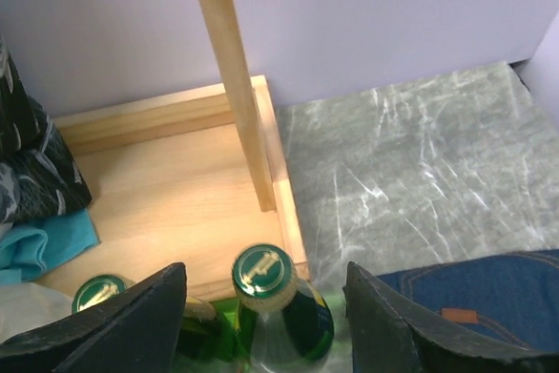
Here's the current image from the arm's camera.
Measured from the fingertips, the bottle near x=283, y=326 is 5.4 cm away.
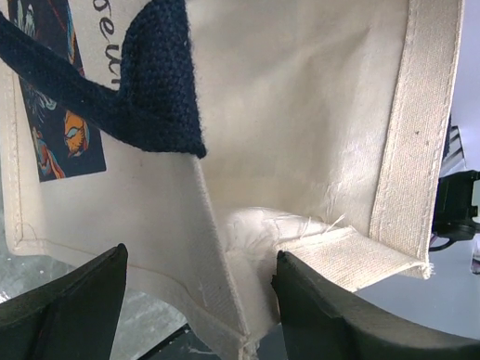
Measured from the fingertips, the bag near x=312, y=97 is 15.2 cm away.
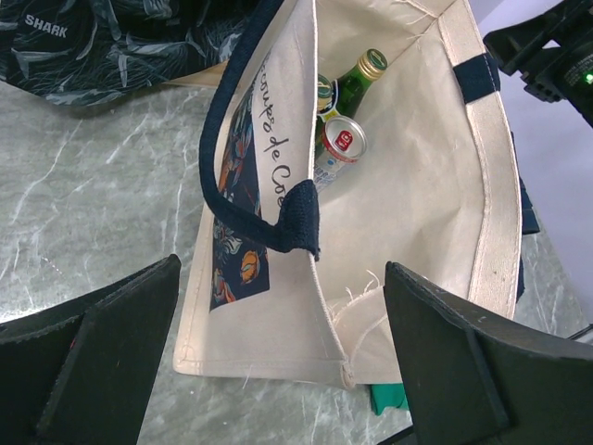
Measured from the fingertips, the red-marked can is 24.2 cm away.
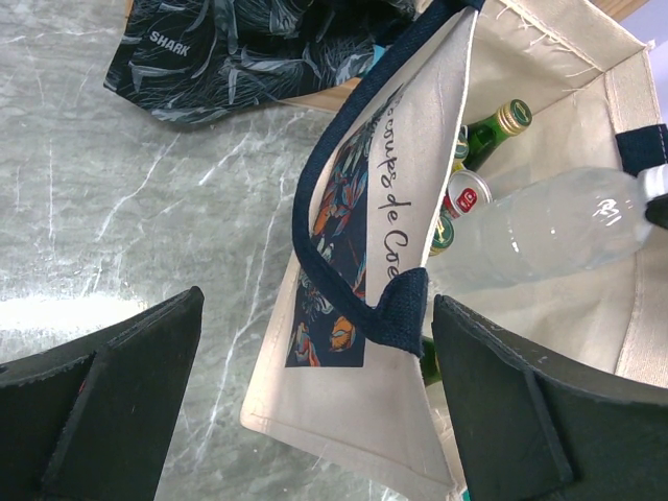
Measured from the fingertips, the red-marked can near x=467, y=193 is 25.6 cm away.
